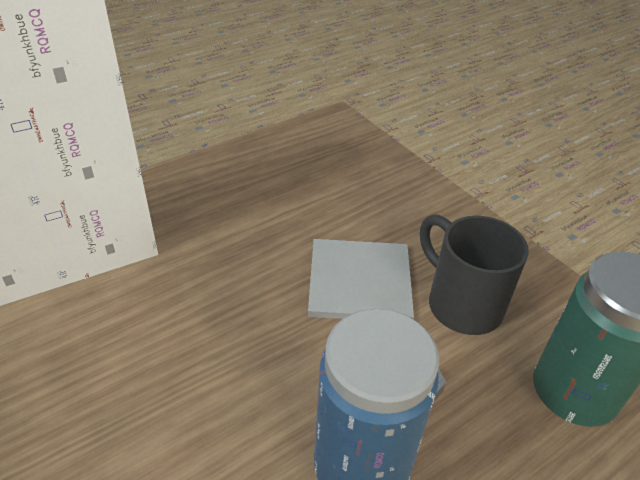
What's the z-distance of the jar near (374, 396) from the camera, in cm? Round it.
Answer: Approx. 31 cm
I'm trying to figure out if the spot at pixel (553, 344) or the tile near (359, 278) is closer to the camera. Which?
Answer: The spot at pixel (553, 344)
Would you say the spot at pixel (341, 268) is behind the spot at pixel (480, 138), depth-wise, from the camera's view? Yes or no?
Answer: No
70 cm — is the spot at pixel (28, 193) closer than that to the camera? Yes or no?
Answer: Yes
So which is further, the spot at pixel (484, 81) or the mug near (466, 285)?
Answer: The spot at pixel (484, 81)
Distance of the spot at pixel (599, 397) from the lens, in cm? Round it.
Answer: Approx. 43 cm
Need depth of the spot at pixel (482, 14) from the camera. Use cm. Round it.
Answer: Approx. 257 cm
distance from the mug near (466, 285) to the jar near (374, 396), in cm? Round it.
Answer: Approx. 20 cm
